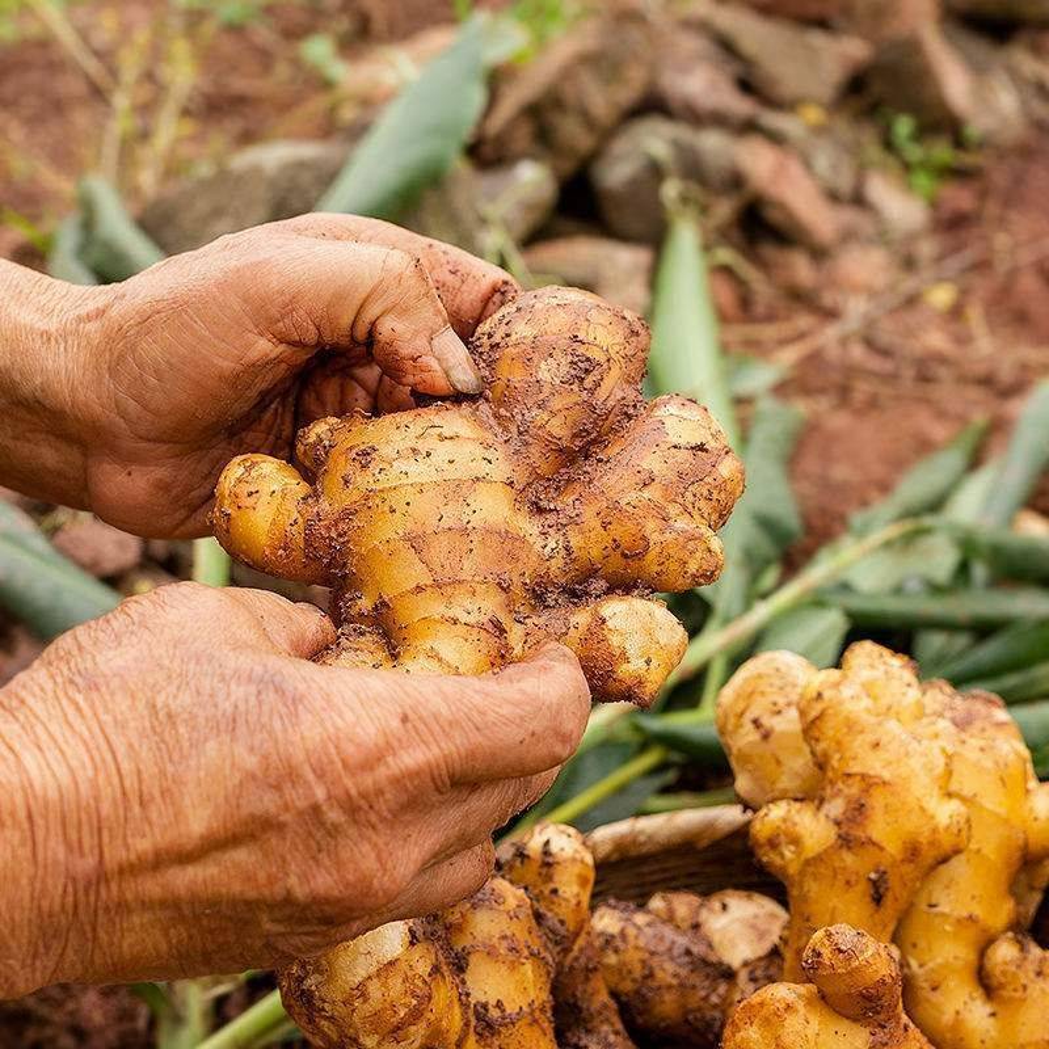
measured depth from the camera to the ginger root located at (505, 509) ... 0.596 meters
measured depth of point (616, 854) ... 0.695 meters
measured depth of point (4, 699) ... 0.529 meters
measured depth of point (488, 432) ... 0.608 meters
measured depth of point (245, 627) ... 0.552 meters
